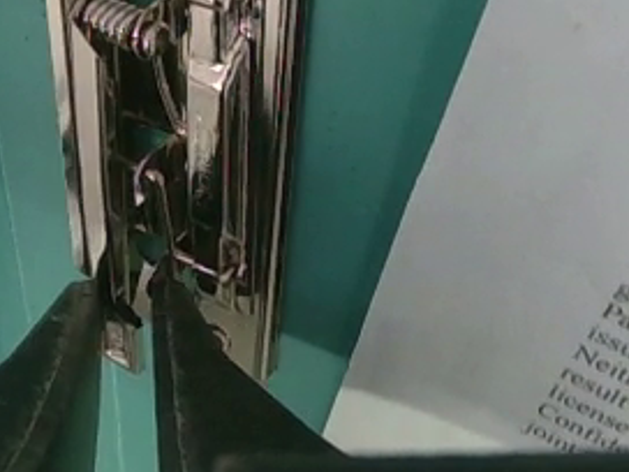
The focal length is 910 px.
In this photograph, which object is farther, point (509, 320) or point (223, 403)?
point (509, 320)

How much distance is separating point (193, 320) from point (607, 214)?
0.053 meters

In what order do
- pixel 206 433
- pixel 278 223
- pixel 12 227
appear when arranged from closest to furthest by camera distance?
pixel 206 433
pixel 278 223
pixel 12 227

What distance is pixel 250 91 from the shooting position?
12.0 cm

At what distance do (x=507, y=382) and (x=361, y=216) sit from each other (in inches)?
1.25

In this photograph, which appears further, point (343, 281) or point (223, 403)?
point (343, 281)

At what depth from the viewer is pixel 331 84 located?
117mm

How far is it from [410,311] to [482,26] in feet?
0.152

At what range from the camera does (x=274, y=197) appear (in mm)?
130

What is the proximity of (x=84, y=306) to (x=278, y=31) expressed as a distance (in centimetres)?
4.9

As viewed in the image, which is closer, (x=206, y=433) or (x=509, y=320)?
(x=206, y=433)

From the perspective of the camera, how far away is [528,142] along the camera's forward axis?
0.362ft

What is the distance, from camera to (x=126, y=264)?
0.148m

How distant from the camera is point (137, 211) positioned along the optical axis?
0.141m

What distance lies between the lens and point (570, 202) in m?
0.113

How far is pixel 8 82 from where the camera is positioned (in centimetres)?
14.2

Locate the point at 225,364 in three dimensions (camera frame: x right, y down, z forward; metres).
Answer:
(-0.010, 0.015, 0.105)

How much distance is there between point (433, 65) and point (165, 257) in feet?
0.185

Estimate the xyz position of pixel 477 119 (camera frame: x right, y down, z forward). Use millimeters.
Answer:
(19, -14, 111)

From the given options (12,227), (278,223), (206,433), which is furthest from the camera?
(12,227)

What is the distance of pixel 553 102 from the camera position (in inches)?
4.18

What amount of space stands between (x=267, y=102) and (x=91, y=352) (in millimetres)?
43

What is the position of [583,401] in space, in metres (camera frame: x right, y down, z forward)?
(0.036, 0.022, 0.133)
